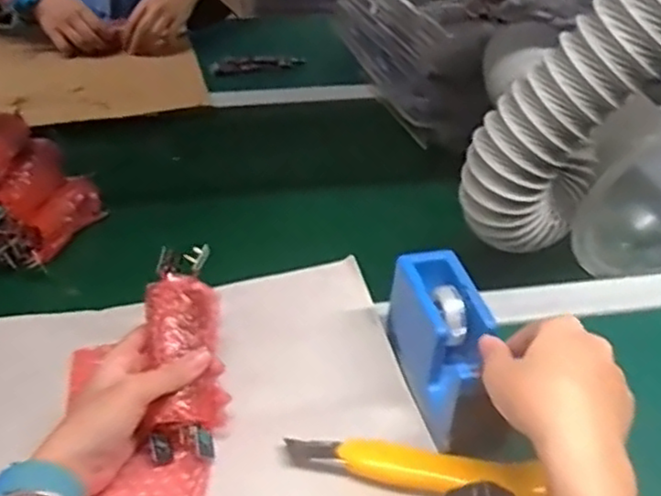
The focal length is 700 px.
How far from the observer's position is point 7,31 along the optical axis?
1.061m

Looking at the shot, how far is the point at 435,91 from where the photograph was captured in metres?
0.784

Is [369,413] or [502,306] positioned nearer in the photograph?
[369,413]

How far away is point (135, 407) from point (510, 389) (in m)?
0.222

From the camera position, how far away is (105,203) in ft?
2.339

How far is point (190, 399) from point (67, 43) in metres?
0.749

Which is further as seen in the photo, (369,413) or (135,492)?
(369,413)

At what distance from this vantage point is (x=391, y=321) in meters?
0.560

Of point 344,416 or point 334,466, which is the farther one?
point 344,416

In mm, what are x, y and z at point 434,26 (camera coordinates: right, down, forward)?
(121, -257, 815)

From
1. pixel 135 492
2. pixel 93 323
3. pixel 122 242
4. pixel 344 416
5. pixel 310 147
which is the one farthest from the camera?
pixel 310 147

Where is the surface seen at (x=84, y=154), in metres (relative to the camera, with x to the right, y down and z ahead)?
(-0.253, -0.097, 0.722)

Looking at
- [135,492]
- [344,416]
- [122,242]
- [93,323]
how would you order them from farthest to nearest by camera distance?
[122,242]
[93,323]
[344,416]
[135,492]

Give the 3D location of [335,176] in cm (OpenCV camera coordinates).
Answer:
(0.6, -8.7, 84.6)

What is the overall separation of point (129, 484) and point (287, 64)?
0.710 meters

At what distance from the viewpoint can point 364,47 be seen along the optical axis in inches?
38.83

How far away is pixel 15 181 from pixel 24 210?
0.096 ft

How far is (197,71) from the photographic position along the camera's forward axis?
0.977 metres

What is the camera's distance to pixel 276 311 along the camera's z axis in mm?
573

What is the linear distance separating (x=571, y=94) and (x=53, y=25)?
837 millimetres

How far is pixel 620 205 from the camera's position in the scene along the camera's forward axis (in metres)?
0.667

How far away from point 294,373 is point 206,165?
0.346m

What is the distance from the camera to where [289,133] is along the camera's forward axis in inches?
34.18
